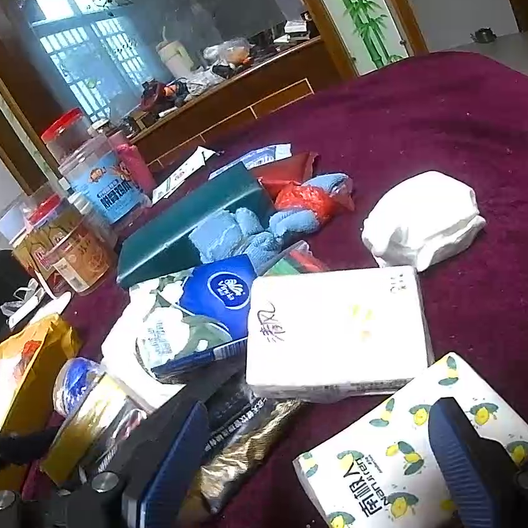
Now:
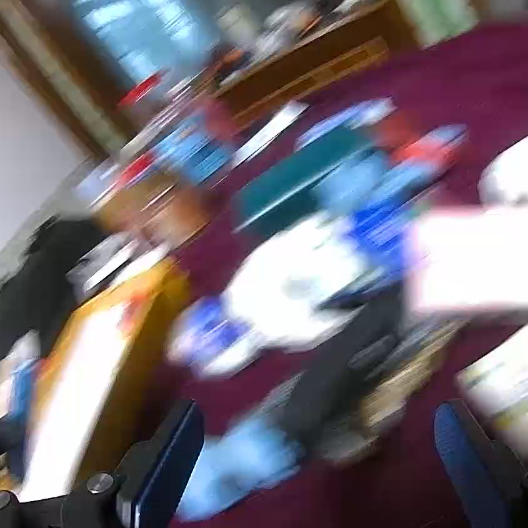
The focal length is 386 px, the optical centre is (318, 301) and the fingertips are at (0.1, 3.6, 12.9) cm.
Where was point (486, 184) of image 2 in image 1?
[364, 233]
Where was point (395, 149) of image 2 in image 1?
[278, 195]
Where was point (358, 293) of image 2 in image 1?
[201, 360]
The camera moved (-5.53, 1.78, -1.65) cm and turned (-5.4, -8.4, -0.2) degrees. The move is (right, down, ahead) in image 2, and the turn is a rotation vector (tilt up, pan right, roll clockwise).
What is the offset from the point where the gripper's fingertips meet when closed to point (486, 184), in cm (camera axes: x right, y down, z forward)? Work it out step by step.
Same point in image 1: (364, 233)
Lens distortion: too large to triangulate
Depth by eye ≈ 24.7 cm
Right of the camera ≈ 11.9 cm
Down from the camera ≈ -8.3 cm
From the fingertips = (right, down, depth) - fingertips = (11.9, -8.3, 24.7) - (0.1, 3.6, 12.9) = (11.8, -11.9, 11.8) cm
Is that point where the fingertips would close? no
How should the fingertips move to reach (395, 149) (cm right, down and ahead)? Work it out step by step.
Same point in image 1: (278, 195)
Lens distortion: too large to triangulate
Depth by eye ≈ 30.7 cm
Right of the camera ≈ 6.5 cm
Down from the camera ≈ -12.9 cm
From the fingertips = (right, down, depth) - fingertips = (6.5, -12.9, 30.7) - (0.1, 3.6, 12.9) = (6.4, -16.5, 17.8) cm
Is that point where the fingertips would close? no
